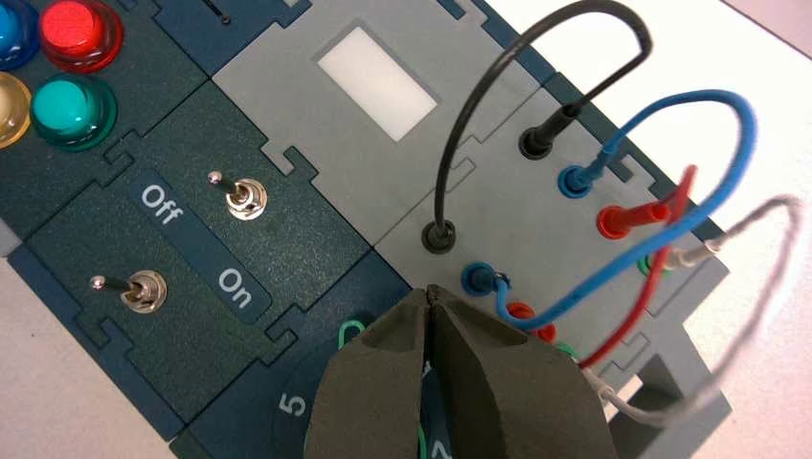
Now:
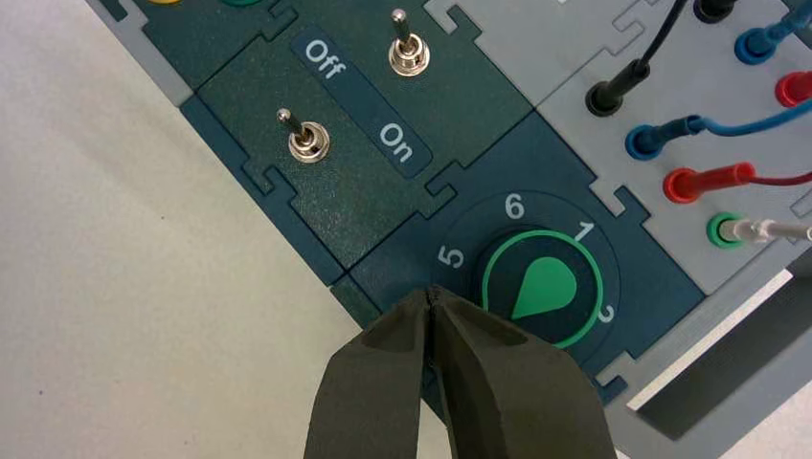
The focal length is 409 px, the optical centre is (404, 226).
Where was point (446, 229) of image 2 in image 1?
[287, 375]
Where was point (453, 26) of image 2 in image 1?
[290, 167]
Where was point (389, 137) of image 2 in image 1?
[228, 283]
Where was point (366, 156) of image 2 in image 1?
[204, 303]
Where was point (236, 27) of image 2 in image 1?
[68, 173]
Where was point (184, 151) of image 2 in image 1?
hidden
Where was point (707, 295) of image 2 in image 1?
hidden
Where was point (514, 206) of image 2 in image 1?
hidden
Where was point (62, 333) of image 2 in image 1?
out of view
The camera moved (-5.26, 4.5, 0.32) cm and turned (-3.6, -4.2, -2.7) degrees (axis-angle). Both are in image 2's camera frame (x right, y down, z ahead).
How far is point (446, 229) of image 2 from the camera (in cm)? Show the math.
Same point in image 1: (287, 375)
Lens distortion: small
With the camera's turn undone = (287, 375) rotated by (3.6, 4.2, 2.7) degrees = (315, 339)
Shift in x = 315 − 446 = -131 px
Pixels from centre = 315 − 404 = -89 px
Depth = (focal length × move right − pixels from centre × move ahead) / shift = (409 × (-5.26) − (-89) × 0.32) / (-131) = (-2151.34 − (-28.48)) / (-131) = -2122.86 / (-131) = 16.2 cm
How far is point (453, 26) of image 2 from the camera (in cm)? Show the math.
Same point in image 1: (290, 167)
Lens distortion: small
With the camera's turn undone = (290, 167) rotated by (3.6, 4.2, 2.7) degrees = (324, 137)
Shift in x = 324 − 453 = -129 px
Pixels from centre = 324 − 404 = -80 px
Depth = (focal length × move right − pixels from centre × move ahead) / shift = (409 × (-5.26) − (-80) × 0.32) / (-129) = (-2151.34 − (-25.6)) / (-129) = -2125.74 / (-129) = 16.5 cm
